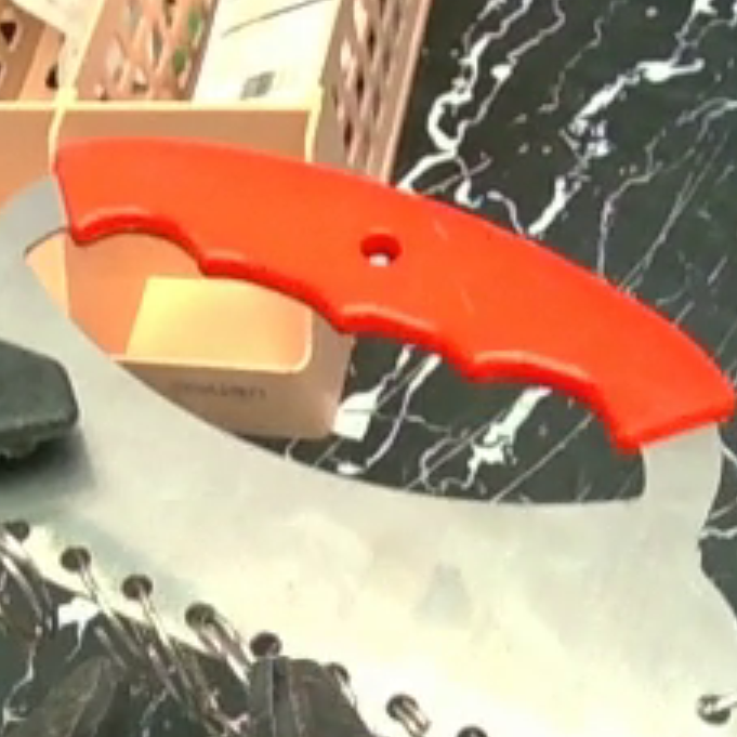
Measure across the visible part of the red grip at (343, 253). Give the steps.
Physical size ≈ 11.6 cm
Opposite edges: (66, 149), (735, 400)
Size in the image = √((735 − 66)² + (400 − 149)²) = 715 px
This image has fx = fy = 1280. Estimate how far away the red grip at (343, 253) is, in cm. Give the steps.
Depth = focal length × physical size ÷ size in the image = 1280 × 11.6 ÷ 715 = 20.8 cm
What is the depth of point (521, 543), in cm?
17.7
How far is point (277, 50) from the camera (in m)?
0.451
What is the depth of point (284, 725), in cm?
11.8
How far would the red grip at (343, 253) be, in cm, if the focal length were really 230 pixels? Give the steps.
Depth = focal length × physical size ÷ size in the image = 230 × 11.6 ÷ 715 = 3.7 cm
